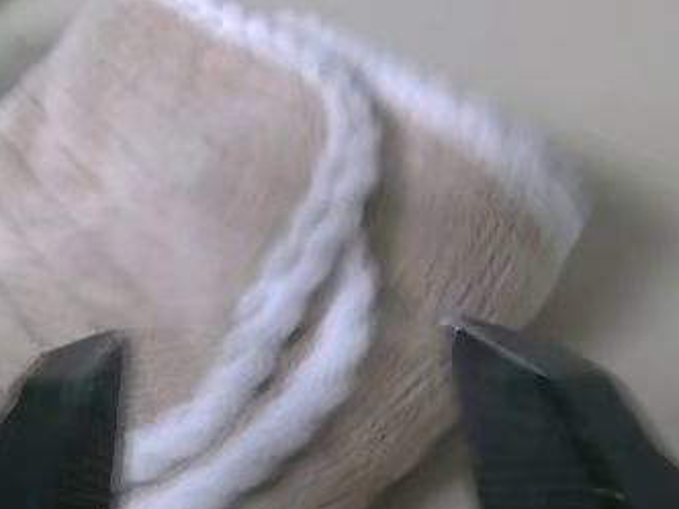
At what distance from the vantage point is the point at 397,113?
0.158 metres

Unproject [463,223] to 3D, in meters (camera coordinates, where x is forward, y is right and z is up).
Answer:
(0.145, 0.021, 0.005)

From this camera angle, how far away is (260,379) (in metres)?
0.140

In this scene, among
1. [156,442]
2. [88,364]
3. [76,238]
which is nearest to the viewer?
[88,364]

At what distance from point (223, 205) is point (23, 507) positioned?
119mm

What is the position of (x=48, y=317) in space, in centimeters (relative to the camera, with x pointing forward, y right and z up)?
(18.7, -7.0, -1.5)

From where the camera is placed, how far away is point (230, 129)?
0.186 metres

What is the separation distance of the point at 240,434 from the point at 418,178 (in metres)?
0.056

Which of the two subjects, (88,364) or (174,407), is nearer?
(88,364)

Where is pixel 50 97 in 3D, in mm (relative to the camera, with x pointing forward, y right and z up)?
(238, -88, 48)

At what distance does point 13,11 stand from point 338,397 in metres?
0.327

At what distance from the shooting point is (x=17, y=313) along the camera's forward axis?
0.193 m

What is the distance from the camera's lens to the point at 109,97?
0.723ft

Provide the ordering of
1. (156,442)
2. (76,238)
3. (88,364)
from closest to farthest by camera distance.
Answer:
(88,364)
(156,442)
(76,238)

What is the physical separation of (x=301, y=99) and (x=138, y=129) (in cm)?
5.6

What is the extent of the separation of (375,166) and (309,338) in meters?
0.035

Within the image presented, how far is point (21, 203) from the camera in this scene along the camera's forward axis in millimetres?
219

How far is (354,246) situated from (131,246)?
0.066 m

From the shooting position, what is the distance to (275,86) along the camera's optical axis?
0.180m

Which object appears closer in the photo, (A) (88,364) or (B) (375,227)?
(A) (88,364)

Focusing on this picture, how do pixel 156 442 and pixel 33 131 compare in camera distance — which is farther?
pixel 33 131

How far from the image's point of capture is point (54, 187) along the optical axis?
0.216 metres

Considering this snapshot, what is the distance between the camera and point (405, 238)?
146 mm
